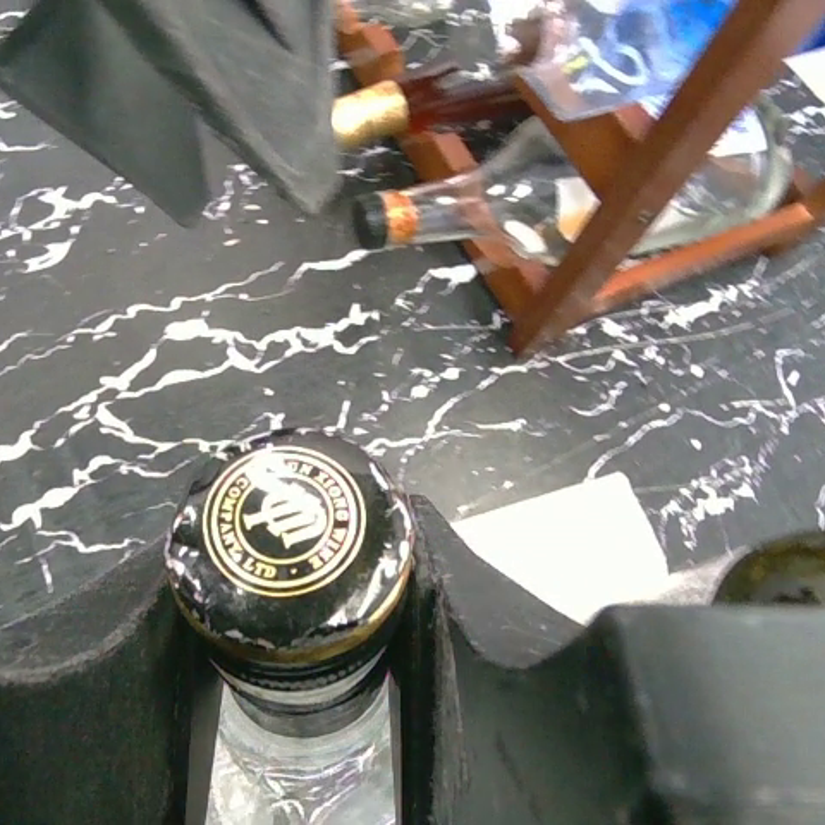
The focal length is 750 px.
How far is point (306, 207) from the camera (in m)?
0.173
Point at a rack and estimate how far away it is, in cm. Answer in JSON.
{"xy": [635, 153], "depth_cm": 29.5}
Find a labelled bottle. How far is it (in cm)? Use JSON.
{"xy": [291, 542], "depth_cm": 9.9}
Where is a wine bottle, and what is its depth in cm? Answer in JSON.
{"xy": [437, 95], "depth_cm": 44.2}
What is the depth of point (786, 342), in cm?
46.5
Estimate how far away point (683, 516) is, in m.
0.405
